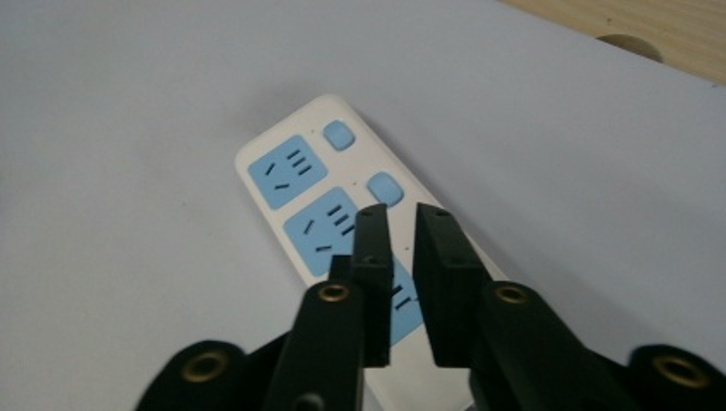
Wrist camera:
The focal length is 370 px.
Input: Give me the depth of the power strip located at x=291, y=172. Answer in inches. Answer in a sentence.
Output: The power strip located at x=291, y=172 is at a depth of 7.5 inches.
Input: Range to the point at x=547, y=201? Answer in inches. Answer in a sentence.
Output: The picture puts the point at x=547, y=201 at a depth of 7.5 inches.
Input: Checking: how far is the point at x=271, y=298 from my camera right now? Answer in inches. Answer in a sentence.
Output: The z-distance from the camera to the point at x=271, y=298 is 7.7 inches.
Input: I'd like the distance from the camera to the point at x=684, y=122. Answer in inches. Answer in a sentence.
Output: Measured from the camera, the point at x=684, y=122 is 7.6 inches away.
